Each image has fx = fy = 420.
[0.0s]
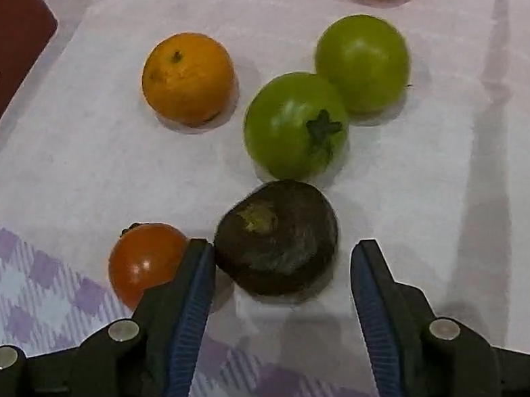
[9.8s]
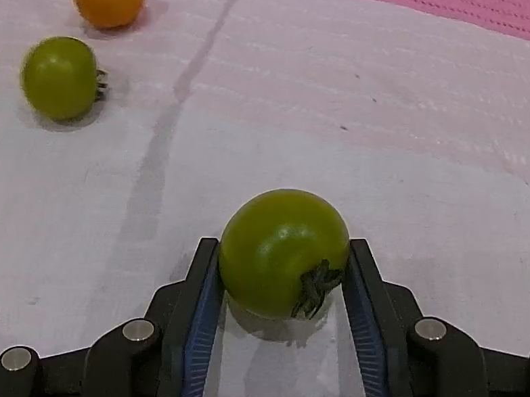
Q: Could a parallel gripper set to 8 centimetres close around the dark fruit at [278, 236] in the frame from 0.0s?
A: yes
